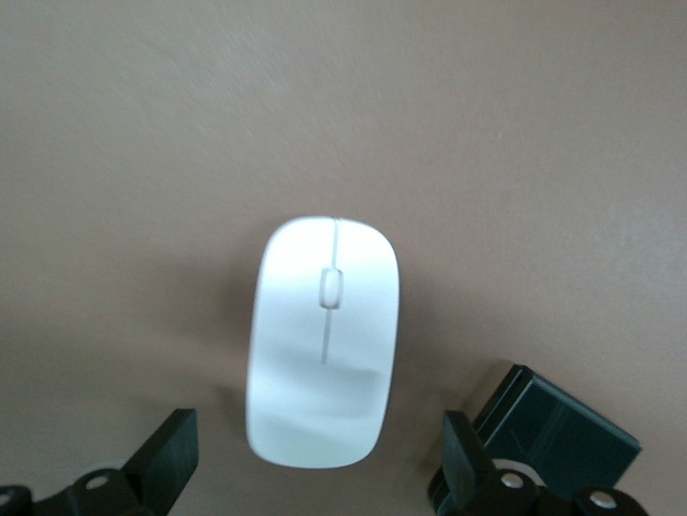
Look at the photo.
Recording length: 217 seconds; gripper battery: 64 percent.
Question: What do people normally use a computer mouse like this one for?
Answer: Moving a pointer and clicking

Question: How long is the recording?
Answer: The recording is 217 seconds long.

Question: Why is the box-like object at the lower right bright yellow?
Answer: It isn't yellow; it's dark, nearly black.

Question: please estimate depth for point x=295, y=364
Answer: That's 0.176 m.

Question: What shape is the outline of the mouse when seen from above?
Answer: An elongated, rounded oval

